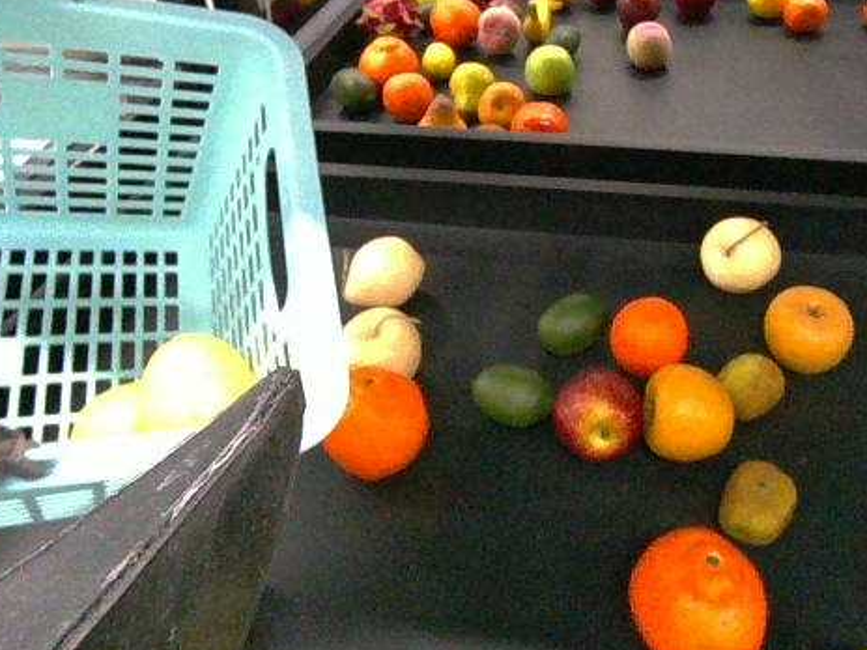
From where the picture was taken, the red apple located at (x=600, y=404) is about 67.3 cm away.
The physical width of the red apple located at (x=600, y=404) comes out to 8.0 cm.
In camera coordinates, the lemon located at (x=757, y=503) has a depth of 62.0 cm.
